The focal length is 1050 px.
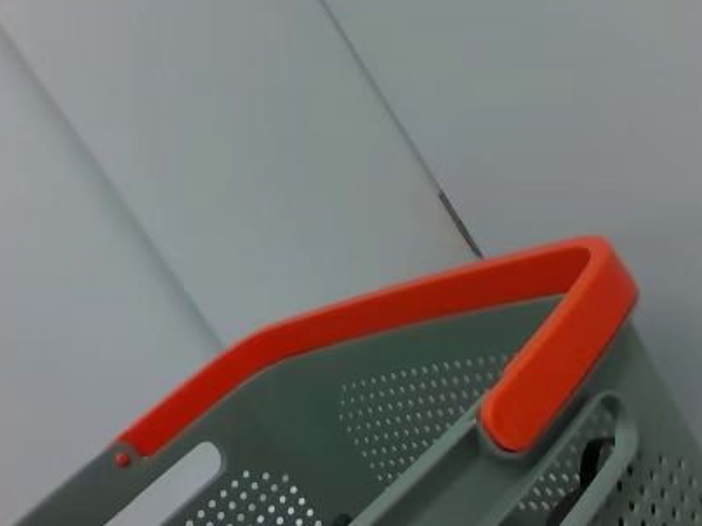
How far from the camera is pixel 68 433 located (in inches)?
35.37

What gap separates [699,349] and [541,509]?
0.122 m

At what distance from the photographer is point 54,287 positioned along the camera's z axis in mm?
899

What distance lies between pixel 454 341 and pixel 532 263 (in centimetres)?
8.8

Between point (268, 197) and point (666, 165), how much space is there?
13.06 inches

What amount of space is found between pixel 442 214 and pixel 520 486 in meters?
0.280

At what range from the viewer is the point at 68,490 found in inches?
24.72

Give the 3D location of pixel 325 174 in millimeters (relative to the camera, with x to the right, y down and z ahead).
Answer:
(-17, -58, 693)

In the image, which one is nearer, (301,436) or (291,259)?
(301,436)

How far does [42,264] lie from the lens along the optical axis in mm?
894

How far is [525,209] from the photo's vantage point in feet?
1.913

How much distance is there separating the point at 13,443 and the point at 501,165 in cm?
50.9

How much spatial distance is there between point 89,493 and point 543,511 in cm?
26.8

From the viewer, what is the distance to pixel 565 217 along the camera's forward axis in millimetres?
566

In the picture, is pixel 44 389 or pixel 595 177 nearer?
pixel 595 177

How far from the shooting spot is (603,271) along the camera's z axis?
425 millimetres

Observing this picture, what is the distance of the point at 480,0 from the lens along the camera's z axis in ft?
1.699

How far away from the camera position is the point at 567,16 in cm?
48.8

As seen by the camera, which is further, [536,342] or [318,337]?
[318,337]

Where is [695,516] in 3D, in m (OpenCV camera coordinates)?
(0.148, 0.109, 0.452)

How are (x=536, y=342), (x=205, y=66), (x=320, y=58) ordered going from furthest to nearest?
(x=205, y=66) → (x=320, y=58) → (x=536, y=342)

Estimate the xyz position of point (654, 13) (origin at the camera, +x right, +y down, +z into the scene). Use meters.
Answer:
(0.131, -0.108, 0.457)

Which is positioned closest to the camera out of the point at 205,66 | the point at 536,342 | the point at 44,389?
the point at 536,342
